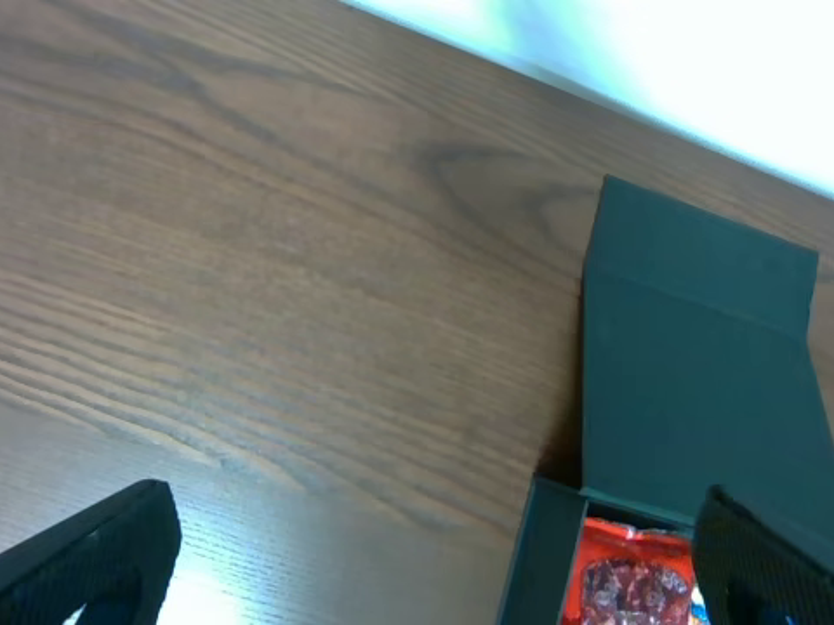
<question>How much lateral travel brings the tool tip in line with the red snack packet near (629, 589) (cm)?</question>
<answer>12.9 right</answer>
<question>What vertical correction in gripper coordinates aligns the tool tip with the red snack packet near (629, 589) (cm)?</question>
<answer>24.9 down</answer>
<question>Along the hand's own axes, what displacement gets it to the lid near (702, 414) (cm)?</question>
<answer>18.6 right; 16.0 down; 24.6 forward</answer>
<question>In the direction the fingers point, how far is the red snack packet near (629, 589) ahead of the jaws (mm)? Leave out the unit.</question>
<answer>178</answer>
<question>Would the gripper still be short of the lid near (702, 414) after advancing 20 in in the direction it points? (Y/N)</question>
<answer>N</answer>
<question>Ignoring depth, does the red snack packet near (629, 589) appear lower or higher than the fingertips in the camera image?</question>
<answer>lower</answer>
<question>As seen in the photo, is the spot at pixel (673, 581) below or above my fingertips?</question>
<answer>below</answer>
